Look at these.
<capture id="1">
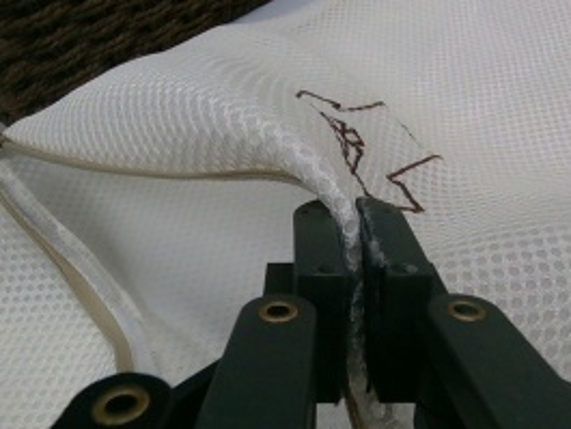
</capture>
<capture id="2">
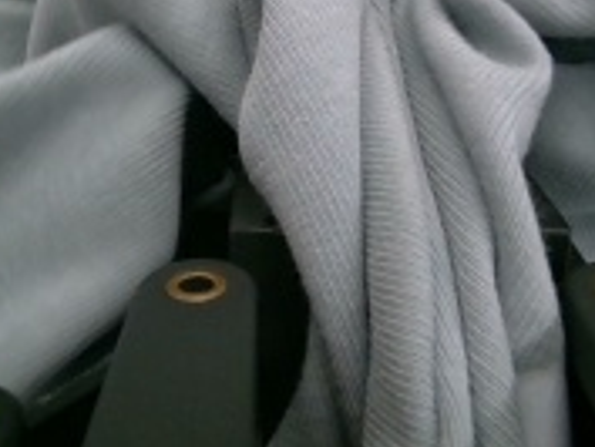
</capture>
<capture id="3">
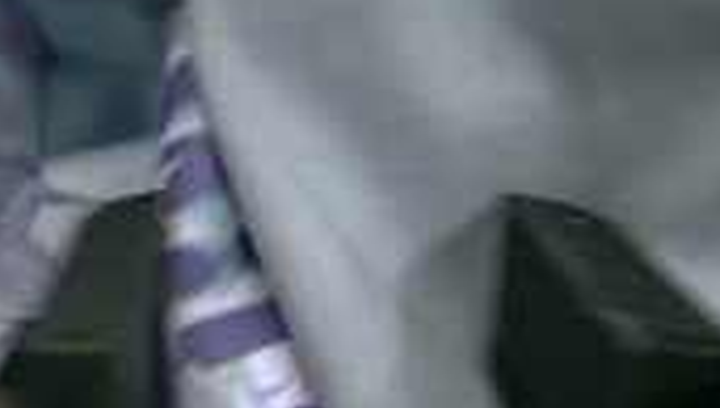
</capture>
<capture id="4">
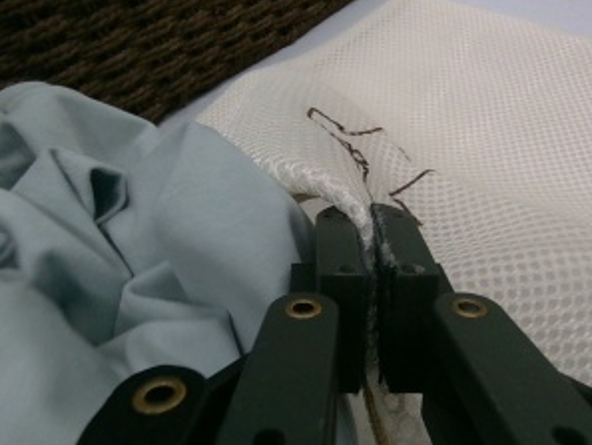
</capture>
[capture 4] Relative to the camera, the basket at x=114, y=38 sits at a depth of 24.3 centimetres.
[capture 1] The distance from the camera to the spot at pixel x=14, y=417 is 13.6 centimetres.
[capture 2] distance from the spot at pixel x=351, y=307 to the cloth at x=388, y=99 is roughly 2.4 centimetres
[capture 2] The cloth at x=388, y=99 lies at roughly 8.1 centimetres from the camera.
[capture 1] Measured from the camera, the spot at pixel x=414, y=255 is 8.2 centimetres away.
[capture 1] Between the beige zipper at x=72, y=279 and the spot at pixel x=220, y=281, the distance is 5.3 centimetres.
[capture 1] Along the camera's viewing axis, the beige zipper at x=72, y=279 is 16.9 centimetres out.
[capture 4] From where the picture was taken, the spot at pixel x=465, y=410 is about 6.1 centimetres away.
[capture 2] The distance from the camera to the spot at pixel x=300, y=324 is 8.3 centimetres.
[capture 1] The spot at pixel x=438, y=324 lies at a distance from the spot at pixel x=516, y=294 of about 6.1 centimetres.
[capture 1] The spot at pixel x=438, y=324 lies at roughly 6.8 centimetres from the camera.
